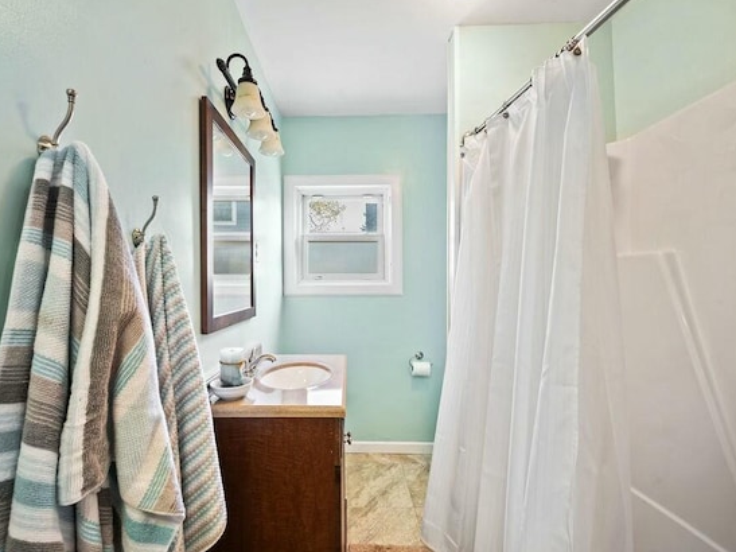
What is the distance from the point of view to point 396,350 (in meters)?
2.39

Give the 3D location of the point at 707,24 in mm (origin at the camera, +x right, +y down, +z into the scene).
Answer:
(1122, -836, 1195)

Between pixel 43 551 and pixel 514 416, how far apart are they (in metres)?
1.10

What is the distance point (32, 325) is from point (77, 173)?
0.74ft

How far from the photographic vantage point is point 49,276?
0.42 m

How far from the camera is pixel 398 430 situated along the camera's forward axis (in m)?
2.38

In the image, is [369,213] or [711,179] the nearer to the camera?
[711,179]

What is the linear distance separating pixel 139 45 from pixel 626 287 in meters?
1.60

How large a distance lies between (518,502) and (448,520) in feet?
1.54

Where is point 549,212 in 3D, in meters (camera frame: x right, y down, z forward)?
(0.53, -0.19, 1.02)

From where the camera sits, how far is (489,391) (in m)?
1.25

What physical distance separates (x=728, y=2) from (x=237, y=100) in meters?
1.60

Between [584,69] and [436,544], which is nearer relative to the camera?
[584,69]

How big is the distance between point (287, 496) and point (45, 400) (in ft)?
2.37

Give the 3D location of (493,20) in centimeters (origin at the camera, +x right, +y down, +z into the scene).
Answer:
(58, -119, 161)

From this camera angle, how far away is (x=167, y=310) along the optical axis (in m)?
0.70

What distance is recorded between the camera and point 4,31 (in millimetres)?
435

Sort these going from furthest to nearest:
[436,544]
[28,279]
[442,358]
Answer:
[442,358]
[436,544]
[28,279]

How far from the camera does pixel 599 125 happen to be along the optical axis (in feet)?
3.03

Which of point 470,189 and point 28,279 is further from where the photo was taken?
point 470,189

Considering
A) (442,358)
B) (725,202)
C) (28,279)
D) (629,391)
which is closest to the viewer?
(28,279)

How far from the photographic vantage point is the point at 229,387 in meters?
1.01

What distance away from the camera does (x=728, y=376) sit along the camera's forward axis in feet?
3.06
